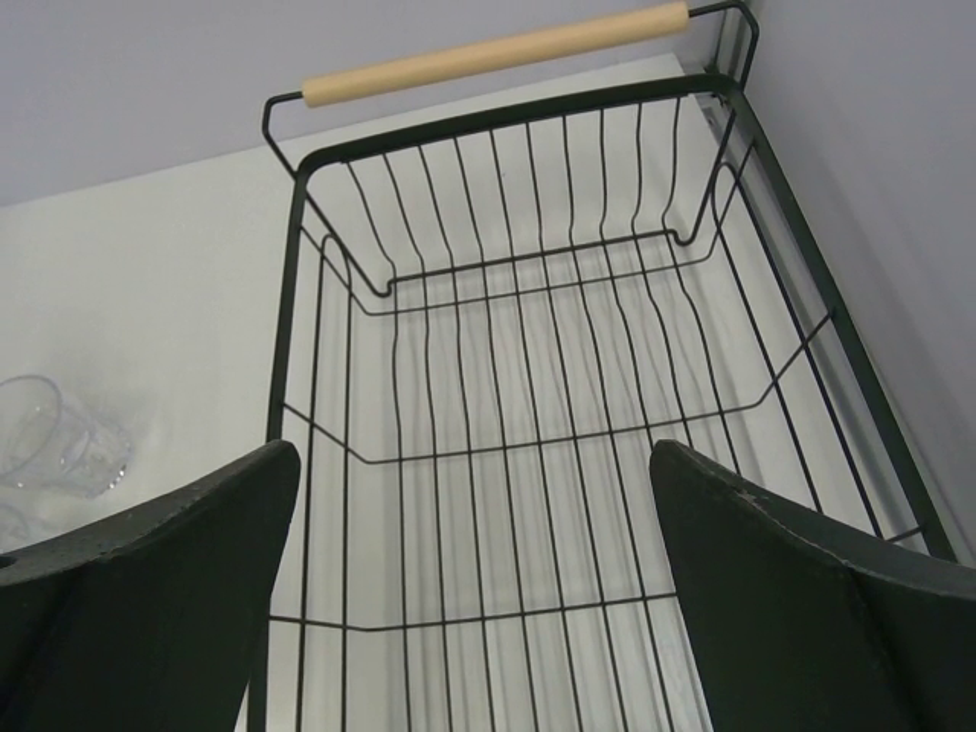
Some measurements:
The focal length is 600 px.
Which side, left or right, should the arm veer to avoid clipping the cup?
right

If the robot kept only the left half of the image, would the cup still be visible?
yes

